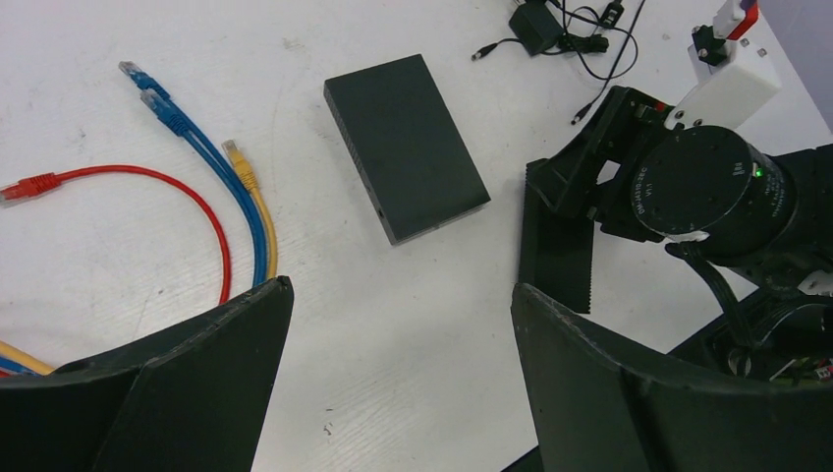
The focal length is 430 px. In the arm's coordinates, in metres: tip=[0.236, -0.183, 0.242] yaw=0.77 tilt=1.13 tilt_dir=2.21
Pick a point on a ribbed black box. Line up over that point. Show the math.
Ribbed black box: at (417, 171)
Spot straight below the gripper: (340, 318)
Gap right in the image ≈ 0.061 m
Gap up in the image ≈ 0.130 m
Image right, in the arm's axes = (cos(yaw), sin(yaw)) = (cos(0.77), sin(0.77)) = (0.718, 0.696)
Image up, in the arm's axes = (-sin(yaw), cos(yaw)) = (-0.696, 0.718)
Move = gap right × image right + gap up × image up = 0.061 × (0.718, 0.696) + 0.130 × (-0.696, 0.718) = (-0.047, 0.136) m
Target = tip + move = (0.236, -0.183) + (-0.047, 0.136) = (0.189, -0.047) m
Length of the move = √((-0.047)² + 0.136²) = 0.144 m
Lined up before moving (within 0.02 m)? 0.144 ≥ 0.02, so no
